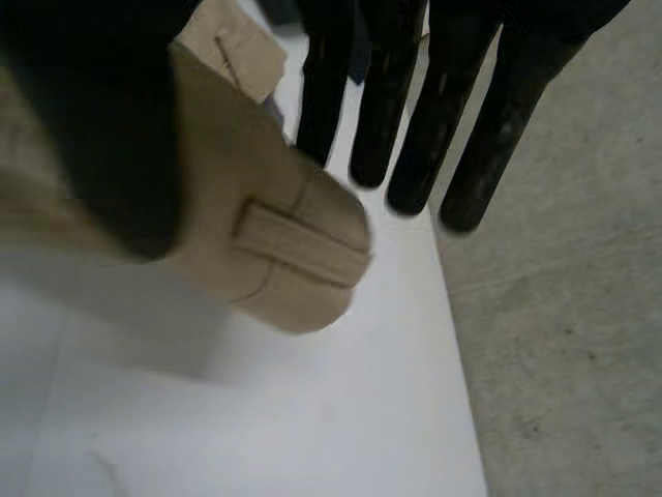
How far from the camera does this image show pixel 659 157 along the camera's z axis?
542 millimetres

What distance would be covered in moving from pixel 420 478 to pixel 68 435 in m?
0.331

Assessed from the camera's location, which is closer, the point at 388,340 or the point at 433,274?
the point at 388,340

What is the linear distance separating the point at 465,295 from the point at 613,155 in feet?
0.949

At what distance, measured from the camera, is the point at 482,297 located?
0.625m

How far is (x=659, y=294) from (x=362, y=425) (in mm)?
416

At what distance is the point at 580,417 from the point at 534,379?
0.066 metres

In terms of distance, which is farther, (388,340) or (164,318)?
(388,340)

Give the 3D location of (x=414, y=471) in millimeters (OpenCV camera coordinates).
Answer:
(83, 216, 386)

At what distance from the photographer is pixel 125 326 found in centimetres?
20.7

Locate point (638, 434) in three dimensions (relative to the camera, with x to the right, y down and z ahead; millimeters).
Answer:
(356, 216, 462)

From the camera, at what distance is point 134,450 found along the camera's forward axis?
190 millimetres

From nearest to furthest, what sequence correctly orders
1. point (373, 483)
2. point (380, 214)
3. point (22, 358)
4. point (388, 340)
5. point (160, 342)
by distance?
point (22, 358) < point (160, 342) < point (373, 483) < point (388, 340) < point (380, 214)

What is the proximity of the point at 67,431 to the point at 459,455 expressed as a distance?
45.4cm

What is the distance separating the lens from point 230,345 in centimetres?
25.7

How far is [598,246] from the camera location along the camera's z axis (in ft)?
1.809

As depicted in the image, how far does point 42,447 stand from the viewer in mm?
162

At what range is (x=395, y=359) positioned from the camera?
430mm

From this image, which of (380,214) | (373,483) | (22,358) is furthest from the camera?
(380,214)

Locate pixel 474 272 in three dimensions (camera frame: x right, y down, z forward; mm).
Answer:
(233, 44, 647)

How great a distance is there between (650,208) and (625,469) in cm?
32.2

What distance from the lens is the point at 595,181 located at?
58.1 centimetres

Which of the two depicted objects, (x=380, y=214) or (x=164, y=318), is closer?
(x=164, y=318)
